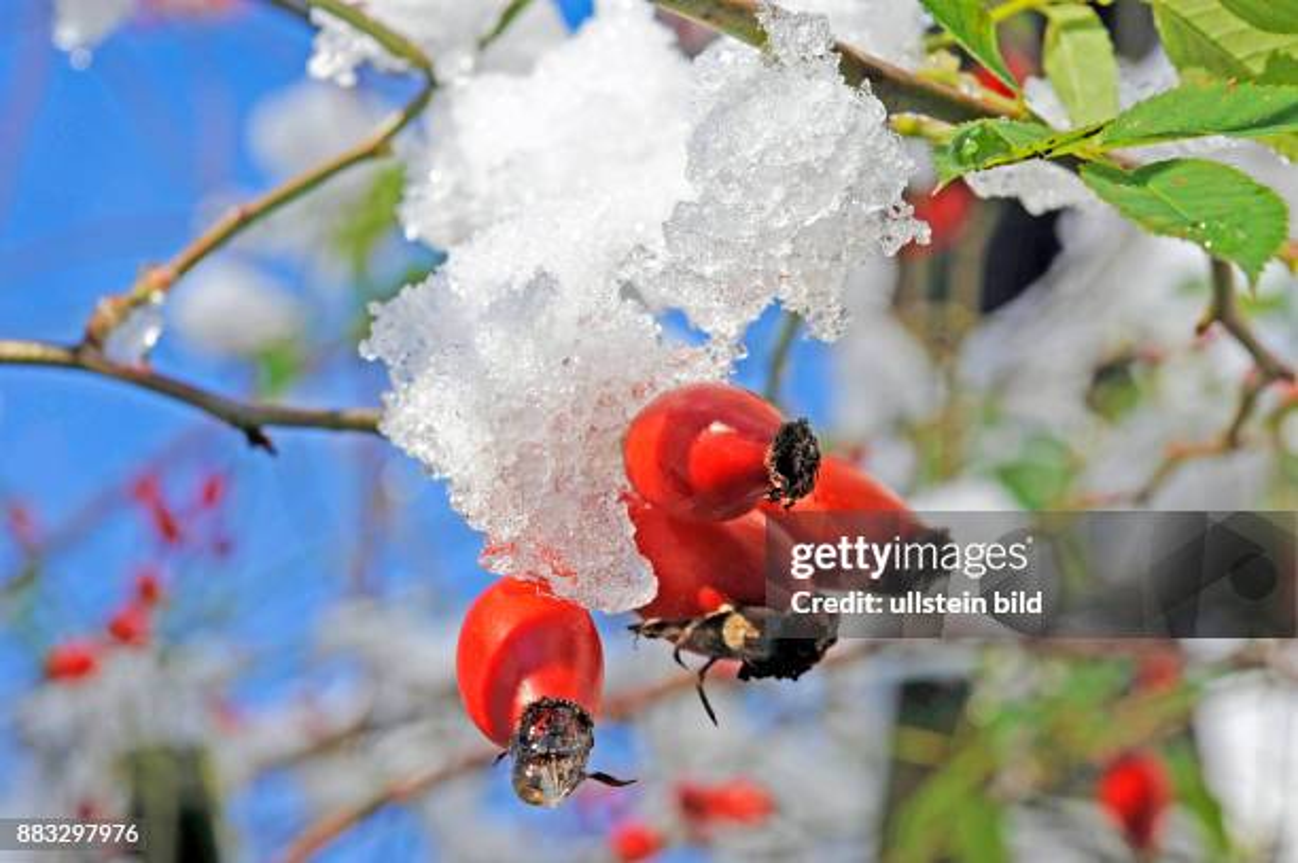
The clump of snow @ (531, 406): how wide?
0.034 meters.
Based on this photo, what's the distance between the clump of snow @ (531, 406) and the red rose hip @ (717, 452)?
0.022 meters.
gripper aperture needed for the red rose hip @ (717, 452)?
0.013 meters.
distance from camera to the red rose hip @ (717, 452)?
0.217 meters.
